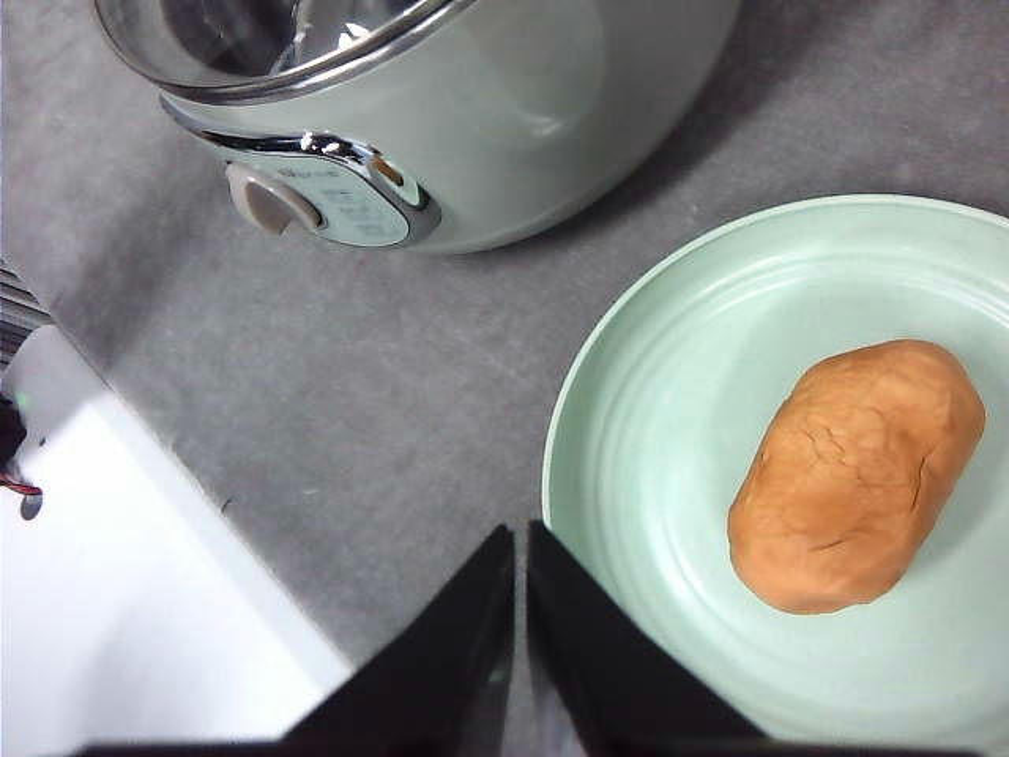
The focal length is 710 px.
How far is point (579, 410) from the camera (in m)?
0.28
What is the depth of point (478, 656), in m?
0.08
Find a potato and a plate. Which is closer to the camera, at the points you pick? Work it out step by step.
Potato: at (863, 453), depth ≈ 19.8 cm
Plate: at (681, 377), depth ≈ 28.0 cm
Compare the depths: 19.8 < 28.0
Closer: potato
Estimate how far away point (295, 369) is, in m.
0.37
